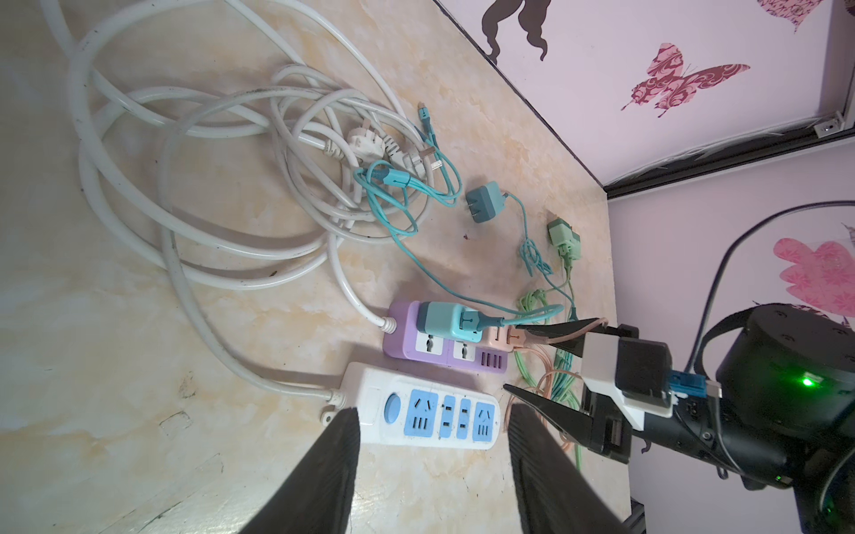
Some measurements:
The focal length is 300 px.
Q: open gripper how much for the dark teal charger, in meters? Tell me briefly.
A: The dark teal charger: about 0.041 meters.
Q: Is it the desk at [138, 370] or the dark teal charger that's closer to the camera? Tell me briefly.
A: The desk is nearer.
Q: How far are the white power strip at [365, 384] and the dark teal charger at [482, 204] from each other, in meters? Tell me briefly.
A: roughly 0.245 meters
